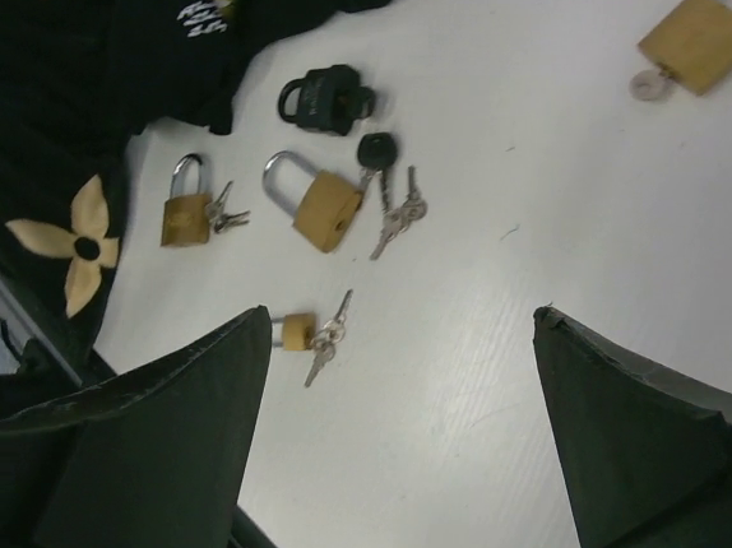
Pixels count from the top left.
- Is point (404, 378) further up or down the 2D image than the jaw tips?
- down
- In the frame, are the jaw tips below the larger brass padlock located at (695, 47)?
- yes
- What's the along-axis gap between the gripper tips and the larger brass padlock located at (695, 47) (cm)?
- 18 centimeters
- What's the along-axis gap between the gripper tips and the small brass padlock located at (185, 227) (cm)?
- 26 centimeters
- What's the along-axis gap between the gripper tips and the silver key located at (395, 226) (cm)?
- 18 centimeters
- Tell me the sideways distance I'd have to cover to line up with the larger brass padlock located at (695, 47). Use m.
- 0.16 meters to the right
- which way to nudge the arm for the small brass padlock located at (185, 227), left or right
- left
